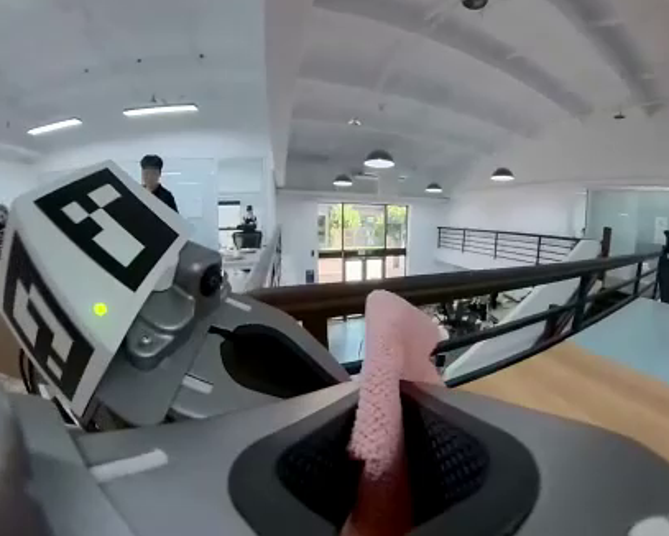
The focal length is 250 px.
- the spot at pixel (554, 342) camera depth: 0.94m
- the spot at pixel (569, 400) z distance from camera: 0.42m
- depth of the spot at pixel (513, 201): 5.37m
